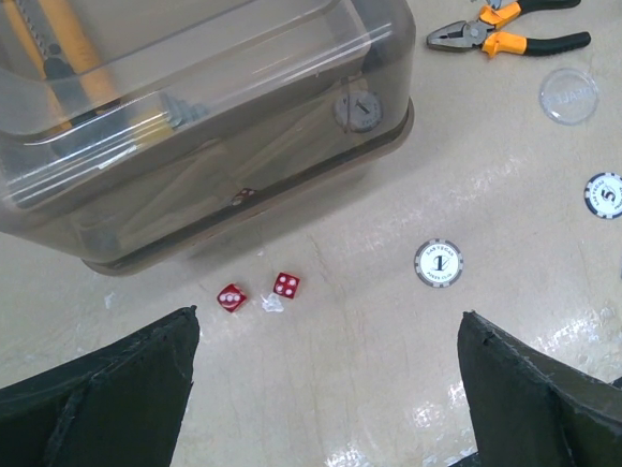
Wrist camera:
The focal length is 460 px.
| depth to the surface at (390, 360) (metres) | 0.37 |
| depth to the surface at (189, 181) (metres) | 0.23 |
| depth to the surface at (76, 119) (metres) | 0.19 |
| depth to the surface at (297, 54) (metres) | 0.18 |
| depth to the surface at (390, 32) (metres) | 0.19 |
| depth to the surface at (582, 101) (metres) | 0.38 |
